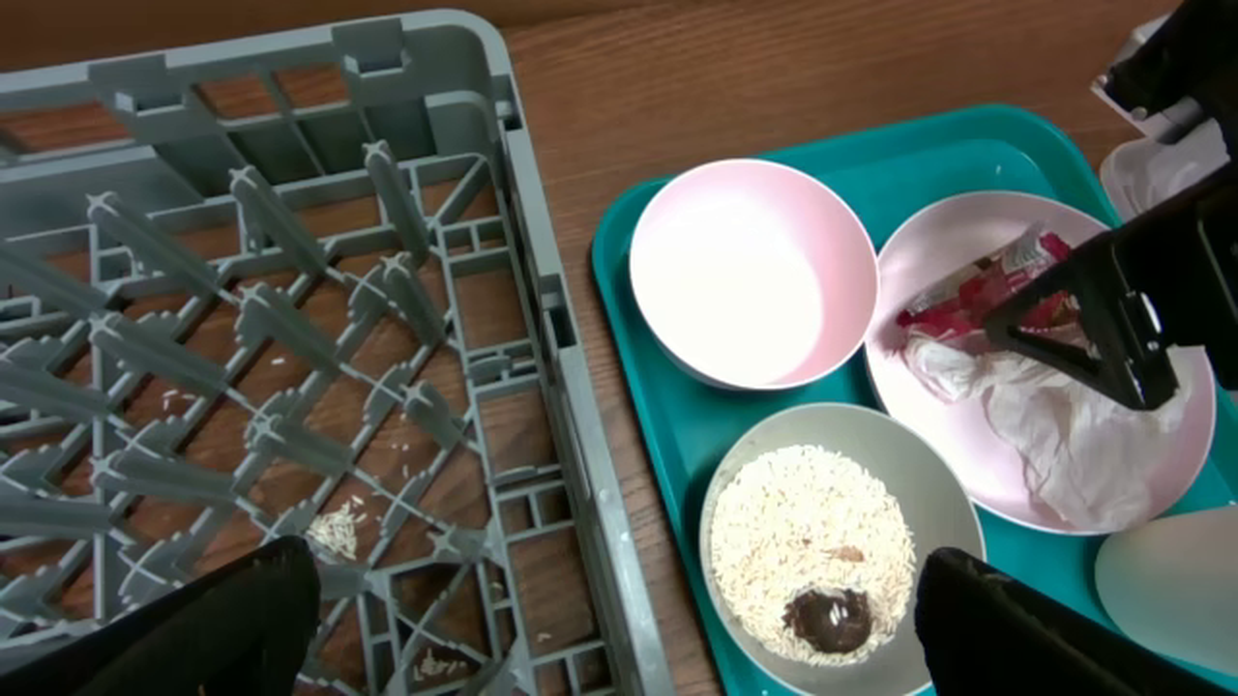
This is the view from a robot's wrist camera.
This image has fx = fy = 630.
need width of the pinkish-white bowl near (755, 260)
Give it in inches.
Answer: Looks like 4.7 in.
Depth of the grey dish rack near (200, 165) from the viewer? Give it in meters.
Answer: 0.305 m from the camera.
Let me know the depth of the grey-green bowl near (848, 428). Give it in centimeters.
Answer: 28.6 cm or so.
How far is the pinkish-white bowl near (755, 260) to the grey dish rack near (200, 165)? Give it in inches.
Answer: The distance is about 11.2 in.
